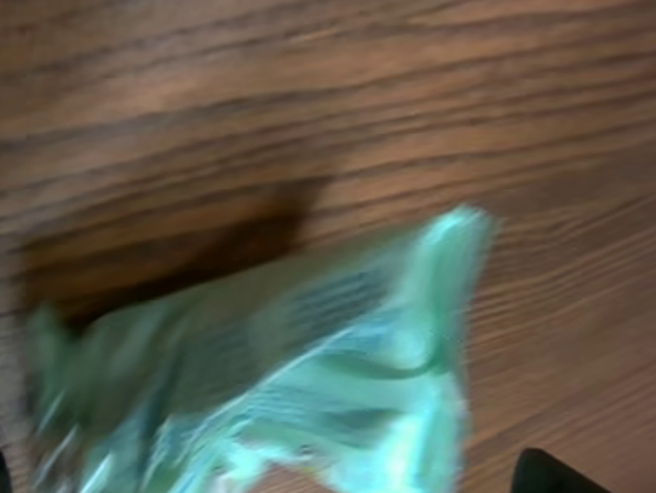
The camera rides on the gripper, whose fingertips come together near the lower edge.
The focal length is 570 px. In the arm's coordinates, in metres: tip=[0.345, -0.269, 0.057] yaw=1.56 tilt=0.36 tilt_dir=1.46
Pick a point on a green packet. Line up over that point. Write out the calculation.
Green packet: at (288, 367)
Going straight down, the gripper lands at: (196, 377)
Error right in the picture ≈ 0.018 m
Error up in the picture ≈ 0.004 m
Picture right, in the arm's axes = (cos(yaw), sin(yaw)) = (cos(1.56), sin(1.56)) = (0.011, 1.000)
Picture up, in the arm's axes = (-sin(yaw), cos(yaw)) = (-1.000, 0.011)
Move = error right × picture right + error up × picture up = 0.018 × (0.011, 1.000) + 0.004 × (-1.000, 0.011) = (-0.004, 0.018) m
New position = tip + move = (0.345, -0.269) + (-0.004, 0.018) = (0.341, -0.251) m
Distance to move = √((-0.004)² + 0.018²) = 0.018 m
Already lined up (within 0.02 m)? 0.018 < 0.02, so yes
